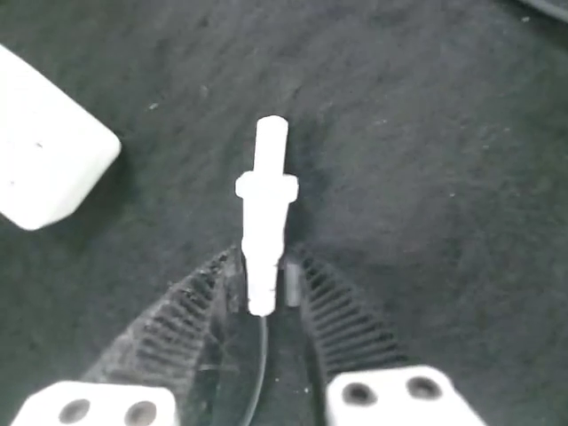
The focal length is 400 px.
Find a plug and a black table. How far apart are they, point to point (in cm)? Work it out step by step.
Plug: at (264, 214), depth: about 10.5 cm
Black table: at (444, 106), depth: about 11.1 cm
Difference in the image plane: about 5.7 cm
Depth difference = 11.1 - 10.5 = 0.6 cm
Straight-line distance = sqrt(difference in the image plane^2 + depth difference^2) = sqrt(5.7^2 + 0.6^2) = 5.7 cm
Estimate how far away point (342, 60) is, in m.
0.11
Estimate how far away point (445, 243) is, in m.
0.12
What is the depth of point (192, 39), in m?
0.11
